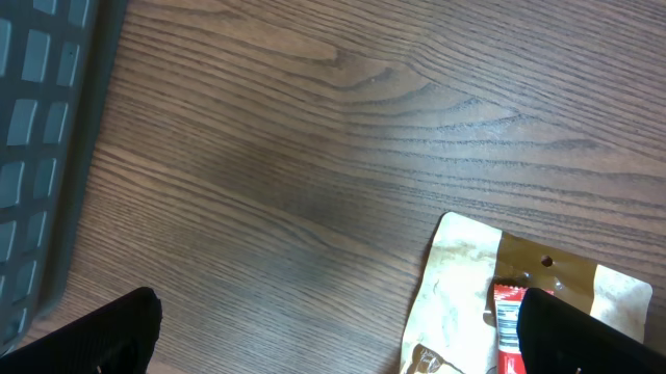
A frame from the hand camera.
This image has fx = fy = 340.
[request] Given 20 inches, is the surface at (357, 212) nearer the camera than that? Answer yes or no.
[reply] Yes
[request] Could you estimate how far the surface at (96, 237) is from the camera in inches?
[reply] 10.6
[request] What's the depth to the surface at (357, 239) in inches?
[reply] 10.0
